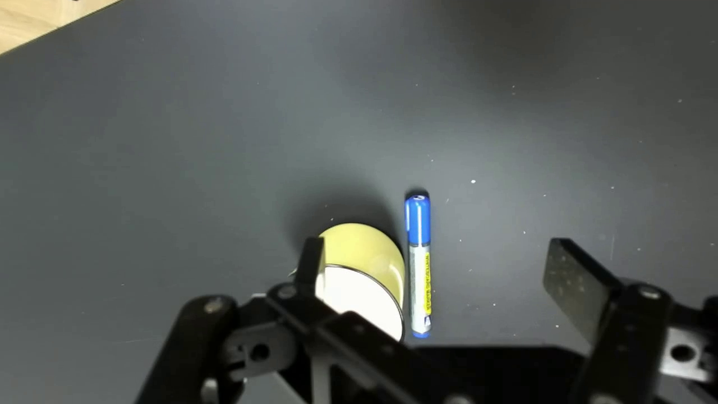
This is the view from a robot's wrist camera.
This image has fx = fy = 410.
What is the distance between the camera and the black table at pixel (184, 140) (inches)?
13.8 in

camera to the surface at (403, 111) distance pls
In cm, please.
31.6 cm

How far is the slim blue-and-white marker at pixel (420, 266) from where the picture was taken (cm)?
34.8 cm

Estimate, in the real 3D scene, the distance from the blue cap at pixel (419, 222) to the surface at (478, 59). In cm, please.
13.1 cm

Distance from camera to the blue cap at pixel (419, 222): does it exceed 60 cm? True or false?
false

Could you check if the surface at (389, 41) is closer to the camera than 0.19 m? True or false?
false

